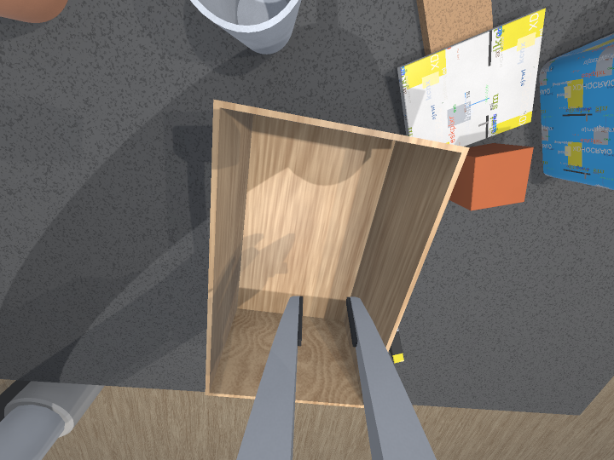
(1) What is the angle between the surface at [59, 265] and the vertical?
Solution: 90 degrees
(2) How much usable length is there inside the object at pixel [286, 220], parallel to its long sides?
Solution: 22 cm
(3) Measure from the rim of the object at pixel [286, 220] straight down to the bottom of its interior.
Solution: 11 cm
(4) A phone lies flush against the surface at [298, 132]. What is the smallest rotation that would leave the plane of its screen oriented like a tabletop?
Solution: 0 degrees
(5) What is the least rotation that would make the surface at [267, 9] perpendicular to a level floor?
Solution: 90 degrees
